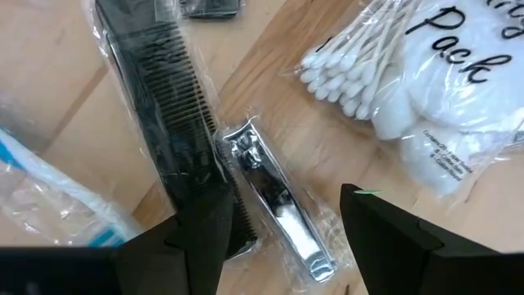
Could the fingertips reach the black comb near [177, 123] only by traveling more than 5 inches in a straight line?
no
Using the black comb near [177, 123] as the origin, is the bagged nail clipper near [274, 201] up or down along the image's vertical axis?
down
If the robot picked up the black comb near [177, 123], which horizontal direction would it need to carry it to reach the bagged nail clipper near [274, 201]?
right
